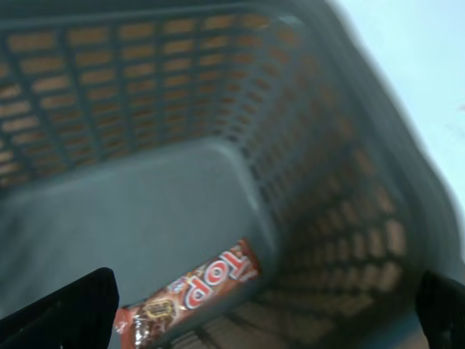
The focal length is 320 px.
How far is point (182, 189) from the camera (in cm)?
43.0
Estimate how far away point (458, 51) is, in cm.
44.8
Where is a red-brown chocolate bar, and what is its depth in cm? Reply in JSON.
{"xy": [147, 319], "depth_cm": 34.8}
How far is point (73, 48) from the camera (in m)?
0.23
